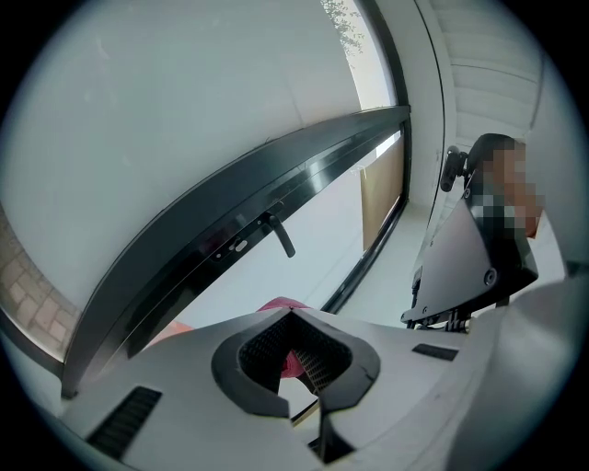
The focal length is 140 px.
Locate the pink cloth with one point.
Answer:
(276,303)

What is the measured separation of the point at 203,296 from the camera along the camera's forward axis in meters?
0.297

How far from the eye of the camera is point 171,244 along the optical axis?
184 mm

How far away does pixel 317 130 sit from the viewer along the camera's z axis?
0.293 m

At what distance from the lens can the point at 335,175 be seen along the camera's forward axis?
0.373 metres

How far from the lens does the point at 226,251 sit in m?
0.261

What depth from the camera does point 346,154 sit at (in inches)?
14.61

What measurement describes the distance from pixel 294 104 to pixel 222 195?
0.298 meters

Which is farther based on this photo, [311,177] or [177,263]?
[311,177]

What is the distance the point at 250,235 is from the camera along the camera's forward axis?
0.283 m

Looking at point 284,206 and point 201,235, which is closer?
point 201,235

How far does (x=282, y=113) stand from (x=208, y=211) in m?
0.278

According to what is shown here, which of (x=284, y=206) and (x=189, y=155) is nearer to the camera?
(x=189, y=155)

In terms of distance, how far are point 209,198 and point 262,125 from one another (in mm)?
194

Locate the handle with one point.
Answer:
(280, 236)

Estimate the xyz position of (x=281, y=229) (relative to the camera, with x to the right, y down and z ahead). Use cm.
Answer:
(-3.1, -0.4, 30.9)

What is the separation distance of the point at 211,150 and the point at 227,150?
31mm

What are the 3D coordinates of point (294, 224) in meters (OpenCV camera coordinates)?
(-0.002, -0.021, 0.408)

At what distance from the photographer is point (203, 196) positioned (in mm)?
197
